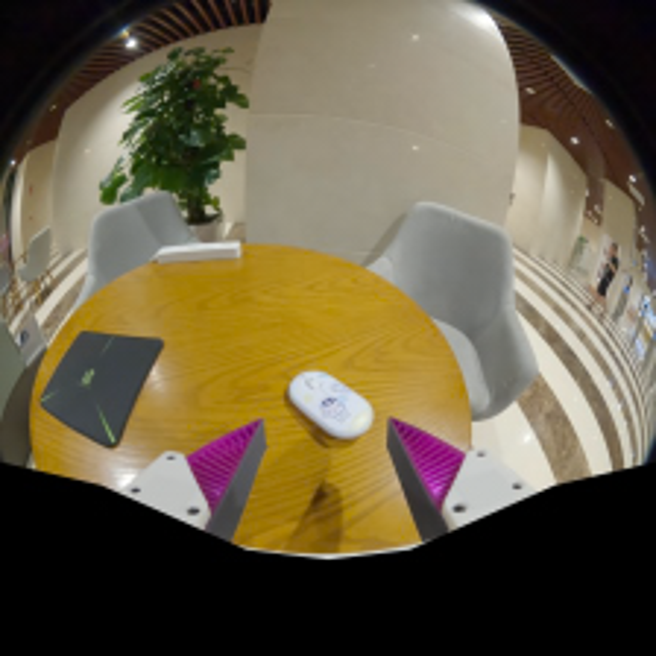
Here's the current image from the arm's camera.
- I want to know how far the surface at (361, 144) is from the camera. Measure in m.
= 0.85
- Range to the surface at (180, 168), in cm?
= 113
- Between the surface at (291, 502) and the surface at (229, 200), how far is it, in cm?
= 371
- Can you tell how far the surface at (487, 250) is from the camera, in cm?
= 88
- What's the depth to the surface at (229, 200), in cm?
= 307
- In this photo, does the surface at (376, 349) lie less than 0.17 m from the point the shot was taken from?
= No.
